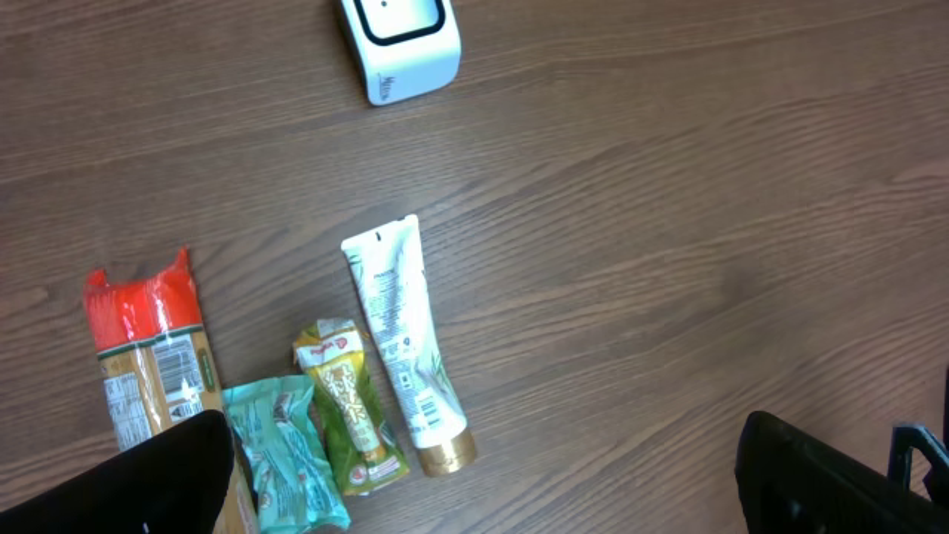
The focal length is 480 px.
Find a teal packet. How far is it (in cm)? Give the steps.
Location: (279, 473)
Edges: (249, 468), (322, 449)
Apparent size = √((322 − 249)² + (468 − 449)²) = 75 px
Real size ≈ 6.0 cm
Depth = focal length × real size / apparent size = 480 × 6.0 / 75 = 38.4 cm
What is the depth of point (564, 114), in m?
0.50
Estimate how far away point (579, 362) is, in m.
0.47
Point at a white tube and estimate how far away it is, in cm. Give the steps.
Location: (404, 340)
Edges: (377, 227), (458, 469)
Apparent size = √((458 − 377)² + (469 − 227)²) = 255 px
Real size ≈ 21.1 cm
Depth = focal length × real size / apparent size = 480 × 21.1 / 255 = 39.7 cm
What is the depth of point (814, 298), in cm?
54.6
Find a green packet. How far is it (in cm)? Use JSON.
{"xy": [352, 427], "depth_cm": 36.4}
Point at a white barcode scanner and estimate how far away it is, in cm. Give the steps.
Location: (396, 43)
Edges: (356, 54), (458, 30)
Apparent size = √((458 − 356)² + (54 − 30)²) = 105 px
Real size ≈ 9.1 cm
Depth = focal length × real size / apparent size = 480 × 9.1 / 105 = 41.6 cm
